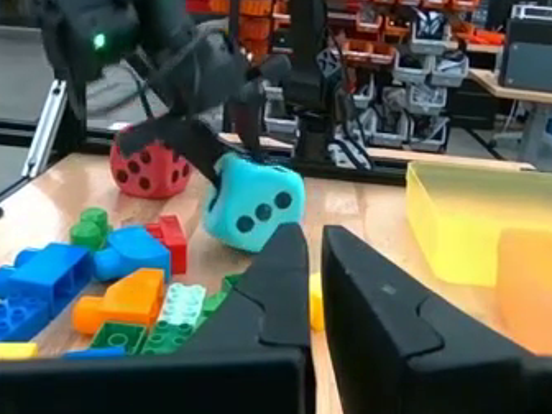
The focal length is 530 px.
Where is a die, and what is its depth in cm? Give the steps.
Location: (252, 201)
Endpoints: (209, 194), (301, 219)
Size in the image = √((301 - 209)² + (219 - 194)²) = 95 px
Physical size ≈ 9.4 cm
Depth = focal length · physical size / size in the image = 530 · 9.4 / 95 = 52.4 cm
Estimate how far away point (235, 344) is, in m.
0.061
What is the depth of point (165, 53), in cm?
46.3
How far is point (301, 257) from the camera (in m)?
0.088
